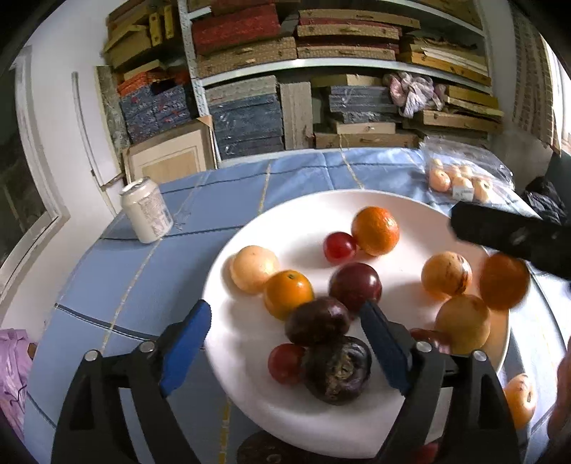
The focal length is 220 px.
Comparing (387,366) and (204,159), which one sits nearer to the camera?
(387,366)

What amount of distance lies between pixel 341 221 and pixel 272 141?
106.0cm

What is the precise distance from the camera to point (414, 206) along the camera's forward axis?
21.8 cm

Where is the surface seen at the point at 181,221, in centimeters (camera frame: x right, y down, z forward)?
(-17.0, -3.6, 32.4)

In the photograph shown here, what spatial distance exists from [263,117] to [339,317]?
1.19m

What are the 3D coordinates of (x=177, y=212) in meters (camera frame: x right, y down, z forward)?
(-0.193, -0.055, 0.351)

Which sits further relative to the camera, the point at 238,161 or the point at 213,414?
the point at 238,161

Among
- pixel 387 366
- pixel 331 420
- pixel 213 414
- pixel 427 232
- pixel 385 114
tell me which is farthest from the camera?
pixel 385 114

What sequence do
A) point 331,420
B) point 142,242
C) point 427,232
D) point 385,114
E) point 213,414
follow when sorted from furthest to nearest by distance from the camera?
1. point 385,114
2. point 142,242
3. point 427,232
4. point 213,414
5. point 331,420

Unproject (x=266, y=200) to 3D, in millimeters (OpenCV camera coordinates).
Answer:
(-31, -65, 332)

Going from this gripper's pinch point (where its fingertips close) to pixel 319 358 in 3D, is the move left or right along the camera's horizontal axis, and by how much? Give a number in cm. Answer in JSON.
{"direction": "right", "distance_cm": 1.8}

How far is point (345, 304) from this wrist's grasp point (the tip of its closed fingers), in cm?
4.1

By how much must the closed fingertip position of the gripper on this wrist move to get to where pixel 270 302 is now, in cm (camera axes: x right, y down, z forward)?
(-1.1, 0.7, 2.0)

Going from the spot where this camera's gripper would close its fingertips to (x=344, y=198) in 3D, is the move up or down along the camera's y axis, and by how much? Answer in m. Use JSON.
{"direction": "up", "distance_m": 0.088}

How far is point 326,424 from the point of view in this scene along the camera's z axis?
0.293 feet

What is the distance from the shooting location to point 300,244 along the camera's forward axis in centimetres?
22.7

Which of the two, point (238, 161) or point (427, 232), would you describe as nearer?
point (427, 232)

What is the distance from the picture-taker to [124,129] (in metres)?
1.03

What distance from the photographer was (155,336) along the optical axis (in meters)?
0.17

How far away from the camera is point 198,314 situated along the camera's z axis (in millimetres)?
97

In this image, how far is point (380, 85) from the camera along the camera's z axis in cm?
95.4

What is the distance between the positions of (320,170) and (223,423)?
1.307 ft

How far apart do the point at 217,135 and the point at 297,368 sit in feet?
4.16

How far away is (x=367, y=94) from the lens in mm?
924

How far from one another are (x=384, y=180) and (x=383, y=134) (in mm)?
939

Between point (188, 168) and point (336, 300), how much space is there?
1.20 meters

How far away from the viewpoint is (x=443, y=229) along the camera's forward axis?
7.53 inches
